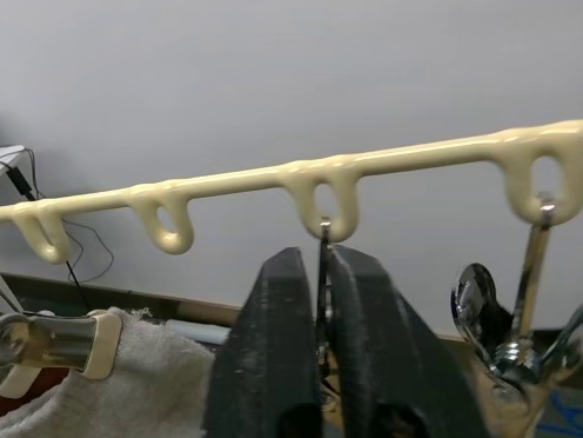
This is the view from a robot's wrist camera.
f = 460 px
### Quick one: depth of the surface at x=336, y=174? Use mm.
Looks like 110 mm.

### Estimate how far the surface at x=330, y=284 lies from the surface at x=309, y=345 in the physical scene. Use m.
Looks like 0.025 m.

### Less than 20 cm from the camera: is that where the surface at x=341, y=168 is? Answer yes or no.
yes

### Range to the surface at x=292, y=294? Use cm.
Depth: 7.9 cm.

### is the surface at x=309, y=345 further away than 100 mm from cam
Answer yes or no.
no

